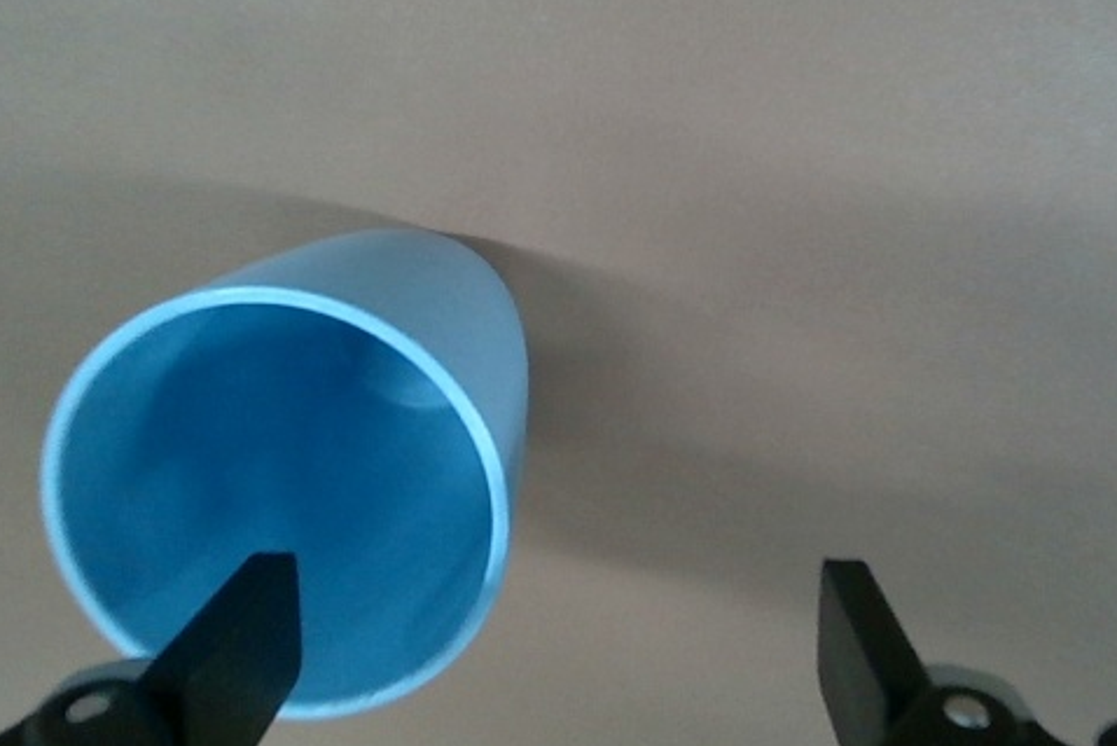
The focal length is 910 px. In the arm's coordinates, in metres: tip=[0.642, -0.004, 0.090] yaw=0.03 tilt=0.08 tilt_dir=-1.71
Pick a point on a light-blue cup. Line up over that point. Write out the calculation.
Light-blue cup: pixel (323, 405)
Where the gripper would land: (590, 400)
Gap right in the picture ≈ -0.069 m
Gap up in the picture ≈ 0.005 m
Picture right, in the arm's axes = (cos(yaw), sin(yaw)) = (cos(0.03), sin(0.03)) = (1.000, 0.030)
Picture up, in the arm's axes = (-sin(yaw), cos(yaw)) = (-0.030, 1.000)
Move = gap right × picture right + gap up × picture up = -0.069 × (1.000, 0.030) + 0.005 × (-0.030, 1.000) = (-0.069, 0.003) m
New position = tip + move = (0.642, -0.004) + (-0.069, 0.003) = (0.573, -0.001) m
Distance to move = √((-0.069)² + 0.003²) = 0.069 m
Lined up before the move (within 0.02 m)? 0.069 ≥ 0.02, so no
